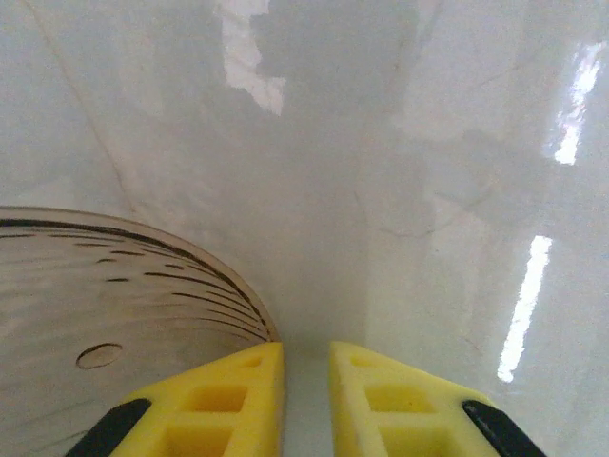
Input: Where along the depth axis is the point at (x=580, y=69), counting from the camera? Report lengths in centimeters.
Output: About 6.6 centimeters.
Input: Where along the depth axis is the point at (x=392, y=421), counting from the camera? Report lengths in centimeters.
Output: About 5.9 centimeters.
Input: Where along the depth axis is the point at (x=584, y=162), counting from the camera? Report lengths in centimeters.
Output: About 7.3 centimeters.
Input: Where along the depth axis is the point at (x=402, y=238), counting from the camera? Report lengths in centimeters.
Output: About 8.2 centimeters.
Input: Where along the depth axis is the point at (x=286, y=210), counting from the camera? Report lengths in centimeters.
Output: About 8.1 centimeters.
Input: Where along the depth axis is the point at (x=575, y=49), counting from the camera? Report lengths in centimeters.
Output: About 6.5 centimeters.
